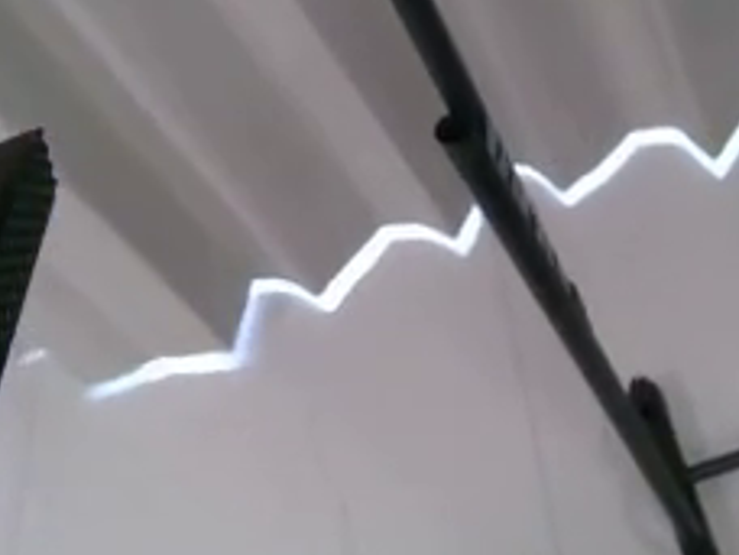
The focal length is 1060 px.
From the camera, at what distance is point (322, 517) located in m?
1.32

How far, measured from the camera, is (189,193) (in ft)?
4.30

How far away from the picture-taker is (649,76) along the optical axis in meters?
1.21

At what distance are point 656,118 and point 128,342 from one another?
0.76 meters

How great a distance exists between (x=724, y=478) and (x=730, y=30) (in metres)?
0.49

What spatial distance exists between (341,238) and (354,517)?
35.9 cm

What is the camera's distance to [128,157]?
4.079ft

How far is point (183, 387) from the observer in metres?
1.49

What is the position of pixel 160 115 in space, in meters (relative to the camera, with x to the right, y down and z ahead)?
(-0.235, -0.184, 1.180)

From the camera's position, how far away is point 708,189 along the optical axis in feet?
4.37

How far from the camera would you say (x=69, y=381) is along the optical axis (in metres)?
1.56

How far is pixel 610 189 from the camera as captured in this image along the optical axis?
138.4 cm

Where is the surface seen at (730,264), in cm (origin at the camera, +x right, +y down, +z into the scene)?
(43.6, -1.7, 127.8)

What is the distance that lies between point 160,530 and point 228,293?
321 mm

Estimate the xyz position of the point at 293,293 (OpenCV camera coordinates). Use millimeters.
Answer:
(-106, 20, 1487)

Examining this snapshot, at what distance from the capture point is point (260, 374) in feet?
4.77

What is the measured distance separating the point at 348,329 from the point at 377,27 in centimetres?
46.4
